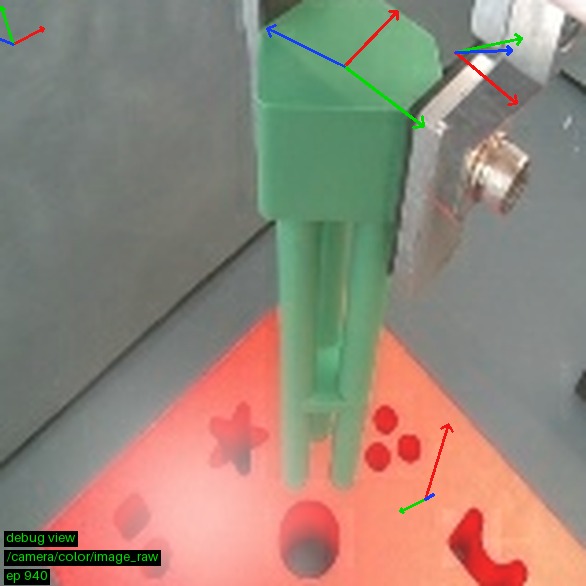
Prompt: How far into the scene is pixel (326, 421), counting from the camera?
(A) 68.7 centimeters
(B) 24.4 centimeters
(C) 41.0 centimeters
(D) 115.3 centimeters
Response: B

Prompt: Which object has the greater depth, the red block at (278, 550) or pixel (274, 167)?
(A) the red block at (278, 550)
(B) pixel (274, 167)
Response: A

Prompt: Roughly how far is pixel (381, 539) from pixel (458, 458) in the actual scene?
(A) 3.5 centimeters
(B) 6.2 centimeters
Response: B

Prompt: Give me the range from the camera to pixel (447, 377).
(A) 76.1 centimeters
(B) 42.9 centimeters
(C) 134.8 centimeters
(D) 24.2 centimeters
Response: B

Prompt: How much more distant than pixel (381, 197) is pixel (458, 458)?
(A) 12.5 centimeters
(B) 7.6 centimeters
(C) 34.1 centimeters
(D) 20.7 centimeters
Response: D

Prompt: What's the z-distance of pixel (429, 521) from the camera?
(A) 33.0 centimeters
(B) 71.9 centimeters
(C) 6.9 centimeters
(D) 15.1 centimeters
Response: A

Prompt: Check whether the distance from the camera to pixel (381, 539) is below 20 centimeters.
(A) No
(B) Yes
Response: A

